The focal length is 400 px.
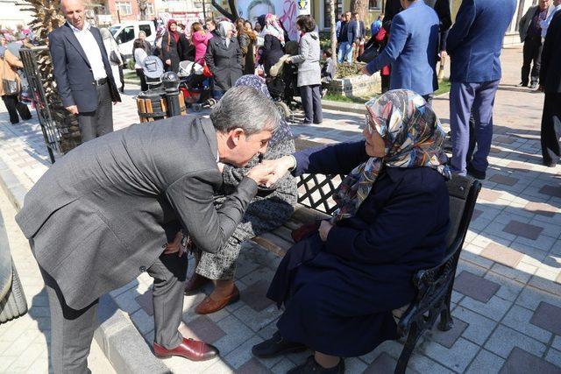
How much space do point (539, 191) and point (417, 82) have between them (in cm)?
173

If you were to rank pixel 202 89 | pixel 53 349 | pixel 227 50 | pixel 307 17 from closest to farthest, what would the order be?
pixel 53 349
pixel 307 17
pixel 227 50
pixel 202 89

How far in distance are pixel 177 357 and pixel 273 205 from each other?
3.75 ft

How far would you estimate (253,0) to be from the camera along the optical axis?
19.0 meters

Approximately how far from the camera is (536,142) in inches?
228

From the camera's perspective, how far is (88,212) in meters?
1.70

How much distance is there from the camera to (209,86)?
1020cm

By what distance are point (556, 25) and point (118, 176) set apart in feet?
16.1

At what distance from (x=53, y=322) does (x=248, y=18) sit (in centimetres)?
1927

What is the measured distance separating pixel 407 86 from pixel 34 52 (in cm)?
481

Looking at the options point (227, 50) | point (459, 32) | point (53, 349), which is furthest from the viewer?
point (227, 50)

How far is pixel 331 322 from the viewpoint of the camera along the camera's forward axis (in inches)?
77.5

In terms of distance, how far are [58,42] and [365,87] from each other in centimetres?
696

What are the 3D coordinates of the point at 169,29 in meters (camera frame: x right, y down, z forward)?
(-3.04, -4.33, 11.05)

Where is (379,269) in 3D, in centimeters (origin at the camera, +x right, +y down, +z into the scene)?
(50, 41, 200)

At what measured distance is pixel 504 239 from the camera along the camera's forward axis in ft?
11.2

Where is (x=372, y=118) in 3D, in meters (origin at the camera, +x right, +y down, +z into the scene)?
(0.46, -0.34, 2.02)

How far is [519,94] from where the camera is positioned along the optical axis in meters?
9.09

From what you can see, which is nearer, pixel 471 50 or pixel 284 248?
pixel 284 248

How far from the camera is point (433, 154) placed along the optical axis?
200 cm

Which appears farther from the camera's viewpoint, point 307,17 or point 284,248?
point 307,17

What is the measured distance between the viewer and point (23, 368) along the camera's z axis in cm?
256

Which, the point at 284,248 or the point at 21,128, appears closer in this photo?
the point at 284,248
